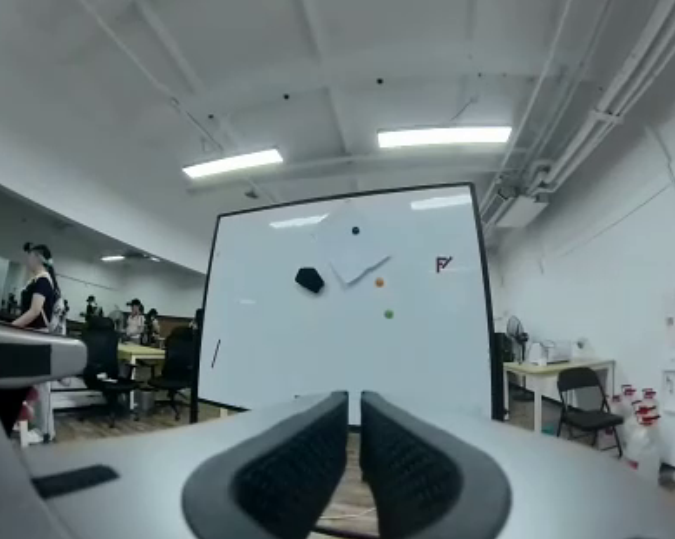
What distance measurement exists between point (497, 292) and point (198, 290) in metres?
6.13

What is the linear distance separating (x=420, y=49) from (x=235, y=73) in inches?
81.10

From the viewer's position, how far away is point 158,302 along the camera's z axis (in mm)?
4917

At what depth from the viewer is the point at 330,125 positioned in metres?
3.29

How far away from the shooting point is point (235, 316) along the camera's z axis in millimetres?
1111

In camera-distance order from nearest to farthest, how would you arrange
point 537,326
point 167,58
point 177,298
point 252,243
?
point 252,243, point 167,58, point 537,326, point 177,298

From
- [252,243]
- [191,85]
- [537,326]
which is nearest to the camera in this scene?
[252,243]

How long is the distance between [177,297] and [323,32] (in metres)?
5.10

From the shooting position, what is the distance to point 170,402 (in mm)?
3247

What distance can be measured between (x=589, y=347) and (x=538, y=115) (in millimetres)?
2962

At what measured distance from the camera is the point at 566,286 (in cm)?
295.6

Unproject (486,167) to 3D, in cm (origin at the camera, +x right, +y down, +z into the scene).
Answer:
(213.2, -147.0, 328.5)

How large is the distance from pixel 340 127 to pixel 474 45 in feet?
6.20

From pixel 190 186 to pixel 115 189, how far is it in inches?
50.22

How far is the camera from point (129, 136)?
10.312 feet

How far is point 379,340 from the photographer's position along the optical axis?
2.955ft

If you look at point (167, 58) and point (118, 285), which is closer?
point (167, 58)

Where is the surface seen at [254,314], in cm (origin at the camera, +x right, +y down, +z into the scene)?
(-35.4, 19.2, 108.5)

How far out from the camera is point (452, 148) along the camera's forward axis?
3.20 m

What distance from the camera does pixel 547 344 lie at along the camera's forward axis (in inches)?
115.49

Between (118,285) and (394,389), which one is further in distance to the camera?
(118,285)

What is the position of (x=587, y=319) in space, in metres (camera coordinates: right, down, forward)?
(3.117, 0.653, 2.478)

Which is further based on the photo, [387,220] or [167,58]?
[167,58]
